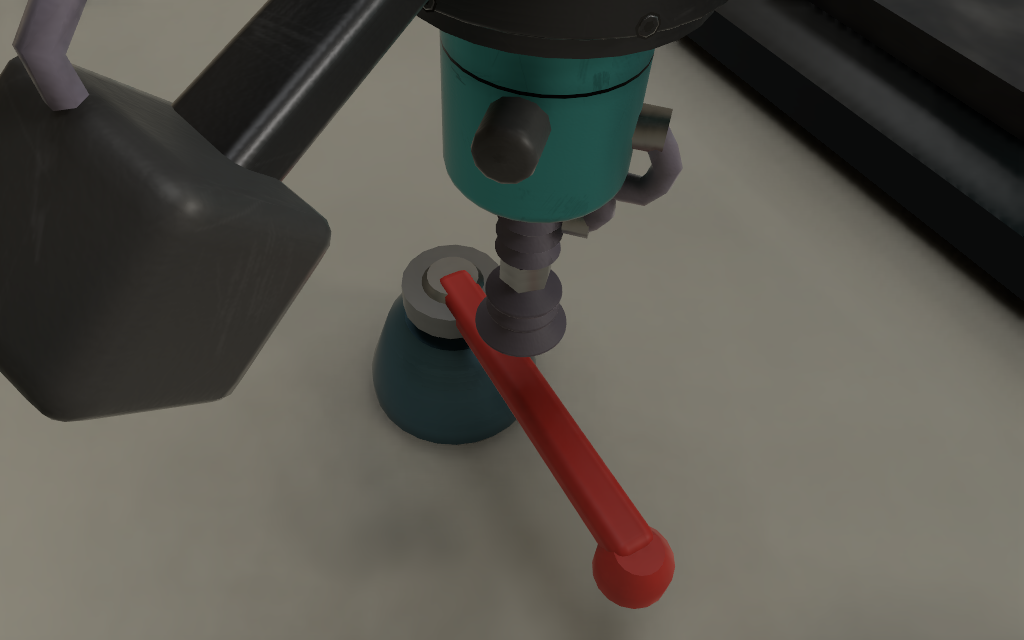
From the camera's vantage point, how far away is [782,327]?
0.331 m

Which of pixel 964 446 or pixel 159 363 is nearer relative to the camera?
pixel 159 363

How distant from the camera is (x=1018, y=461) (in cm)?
29.3

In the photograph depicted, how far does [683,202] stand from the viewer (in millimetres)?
381

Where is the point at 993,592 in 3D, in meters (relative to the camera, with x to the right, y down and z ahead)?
(0.167, 0.095, 0.259)

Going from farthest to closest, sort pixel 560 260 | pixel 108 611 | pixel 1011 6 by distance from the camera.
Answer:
1. pixel 1011 6
2. pixel 560 260
3. pixel 108 611

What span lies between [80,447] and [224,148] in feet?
0.834

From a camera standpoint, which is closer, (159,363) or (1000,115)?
(159,363)

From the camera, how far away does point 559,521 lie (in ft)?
0.880

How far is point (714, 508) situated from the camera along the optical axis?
0.274m

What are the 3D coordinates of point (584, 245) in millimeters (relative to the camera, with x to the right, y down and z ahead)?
(35, -36, 358)

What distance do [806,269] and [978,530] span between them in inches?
5.24

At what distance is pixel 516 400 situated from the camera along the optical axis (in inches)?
9.03

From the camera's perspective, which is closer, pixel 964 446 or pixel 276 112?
pixel 276 112

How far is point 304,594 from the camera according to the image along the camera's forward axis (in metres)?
0.248

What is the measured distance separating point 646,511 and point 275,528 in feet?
0.435

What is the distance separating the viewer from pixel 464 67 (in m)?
0.129

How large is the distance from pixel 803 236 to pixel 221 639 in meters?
0.306

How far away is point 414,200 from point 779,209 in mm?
185

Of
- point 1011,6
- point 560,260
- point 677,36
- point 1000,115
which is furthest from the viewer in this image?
point 1011,6

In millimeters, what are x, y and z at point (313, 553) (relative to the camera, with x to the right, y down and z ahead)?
(-68, 80, 257)

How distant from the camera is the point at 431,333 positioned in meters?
0.259

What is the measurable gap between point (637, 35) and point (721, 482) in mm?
212
